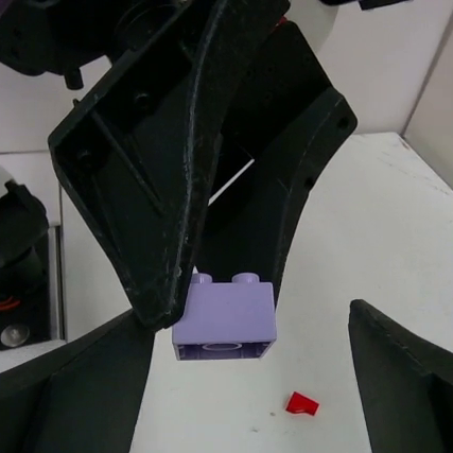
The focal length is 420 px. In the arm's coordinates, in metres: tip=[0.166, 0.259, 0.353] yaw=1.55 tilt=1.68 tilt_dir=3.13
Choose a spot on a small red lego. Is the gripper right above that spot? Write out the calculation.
Small red lego: pixel (300, 403)
Spot straight below the gripper: (251, 311)
Gap right in the picture: about 0.090 m
Gap up in the picture: about 0.128 m (measured parallel to the ground, though from here the point appears below the landing spot)
Picture right, in the arm's axes = (cos(yaw), sin(yaw)) = (cos(1.55), sin(1.55)) = (0.021, 1.000)
Picture up, in the arm's axes = (-sin(yaw), cos(yaw)) = (-1.000, 0.021)
Move = gap right * picture right + gap up * picture up = 0.090 * (0.021, 1.000) + 0.128 * (-1.000, 0.021) = (-0.126, 0.093) m
Goal = tip + move = (0.166, 0.259) + (-0.126, 0.093) = (0.040, 0.352) m
Distance to move = sqrt((-0.126)^2 + 0.093^2) = 0.157 m
Lined up (within 0.02 m)? 0.157 >= 0.02, so no
